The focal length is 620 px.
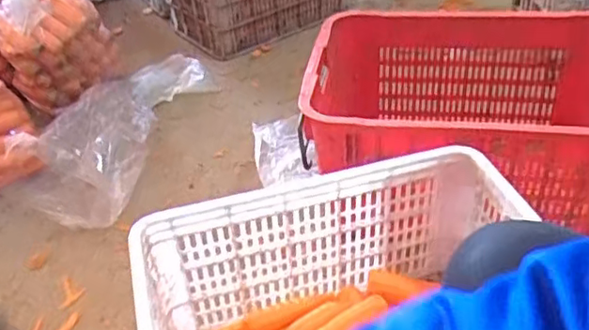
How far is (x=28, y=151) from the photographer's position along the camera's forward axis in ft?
4.563

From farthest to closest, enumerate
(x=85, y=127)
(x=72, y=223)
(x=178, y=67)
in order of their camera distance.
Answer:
1. (x=178, y=67)
2. (x=85, y=127)
3. (x=72, y=223)

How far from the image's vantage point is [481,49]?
141.5 cm

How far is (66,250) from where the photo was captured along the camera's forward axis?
1280mm

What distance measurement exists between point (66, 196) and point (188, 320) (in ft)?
1.677

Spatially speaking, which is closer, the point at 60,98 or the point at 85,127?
the point at 85,127

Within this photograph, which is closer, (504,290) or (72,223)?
(504,290)

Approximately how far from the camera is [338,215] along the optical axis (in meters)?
0.978

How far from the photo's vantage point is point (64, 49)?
1.634 m

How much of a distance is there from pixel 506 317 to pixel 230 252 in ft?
2.190

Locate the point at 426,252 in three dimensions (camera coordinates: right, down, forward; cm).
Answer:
(22.9, 15.3, 109.0)

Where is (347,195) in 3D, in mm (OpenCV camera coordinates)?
(81, 47, 960)

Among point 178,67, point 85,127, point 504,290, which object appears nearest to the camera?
point 504,290

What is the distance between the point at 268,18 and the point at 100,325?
1.308 metres

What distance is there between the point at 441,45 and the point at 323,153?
1.618ft

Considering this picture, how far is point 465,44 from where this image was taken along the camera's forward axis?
141.5 centimetres

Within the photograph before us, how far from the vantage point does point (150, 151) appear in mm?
1563

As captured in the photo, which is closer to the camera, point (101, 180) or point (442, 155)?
point (442, 155)

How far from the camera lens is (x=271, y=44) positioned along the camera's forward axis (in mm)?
2098

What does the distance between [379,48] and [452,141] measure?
52.2cm

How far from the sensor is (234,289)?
1.011 metres

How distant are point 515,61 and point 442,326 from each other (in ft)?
3.931

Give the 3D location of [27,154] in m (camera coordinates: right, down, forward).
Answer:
(-0.599, -0.024, 1.396)
